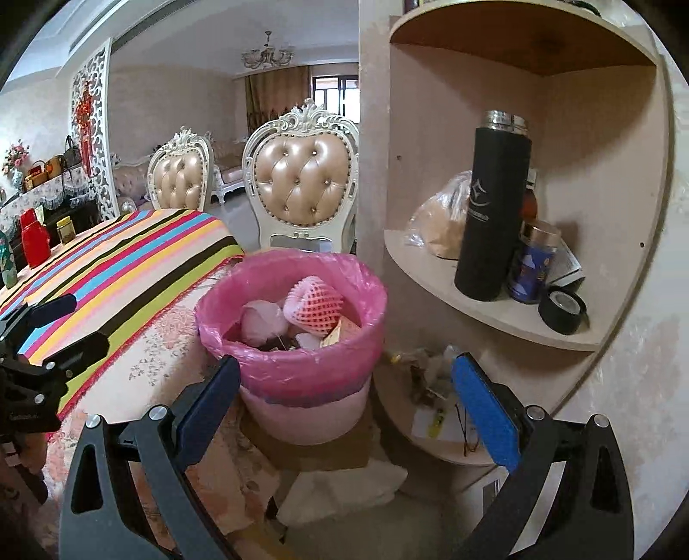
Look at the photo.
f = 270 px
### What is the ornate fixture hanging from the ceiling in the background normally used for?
It is a chandelier, used to light the room.

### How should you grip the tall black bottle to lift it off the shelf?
Around its body, keeping it upright

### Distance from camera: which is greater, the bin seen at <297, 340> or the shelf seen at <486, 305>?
bin

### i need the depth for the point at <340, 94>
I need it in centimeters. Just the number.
423.8

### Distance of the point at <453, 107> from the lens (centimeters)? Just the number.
33.2

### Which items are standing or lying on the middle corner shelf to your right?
Black bottle, blue can-like container, black tape roll, plastic bag

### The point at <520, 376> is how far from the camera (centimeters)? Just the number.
39.6

